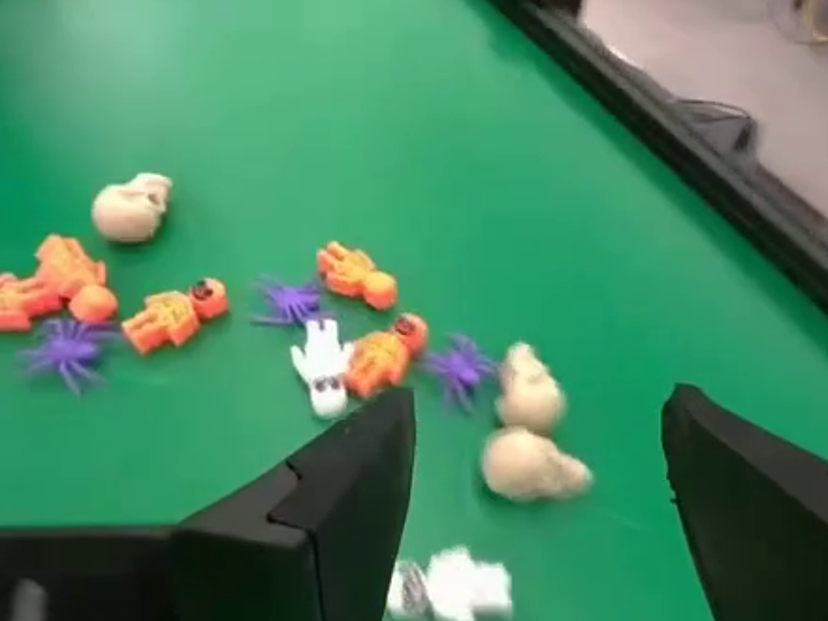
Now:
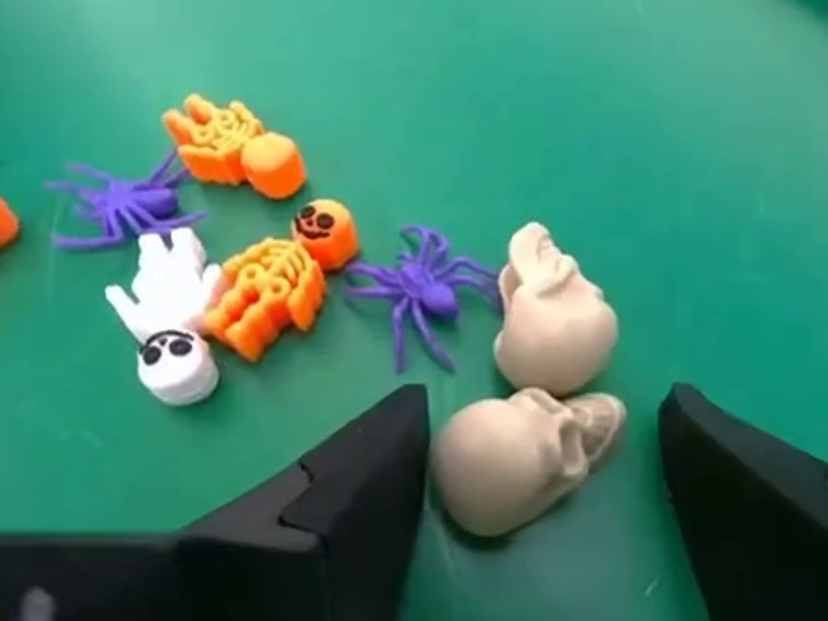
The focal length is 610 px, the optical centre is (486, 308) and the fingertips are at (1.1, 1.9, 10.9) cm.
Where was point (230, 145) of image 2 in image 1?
[356, 276]
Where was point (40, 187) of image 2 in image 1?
[246, 285]
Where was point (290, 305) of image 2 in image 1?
[393, 371]
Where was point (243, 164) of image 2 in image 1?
[363, 288]
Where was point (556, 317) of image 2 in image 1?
[535, 393]
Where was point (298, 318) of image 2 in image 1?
[393, 379]
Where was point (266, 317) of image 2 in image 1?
[379, 376]
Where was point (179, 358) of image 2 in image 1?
[335, 392]
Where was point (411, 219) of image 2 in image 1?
[454, 330]
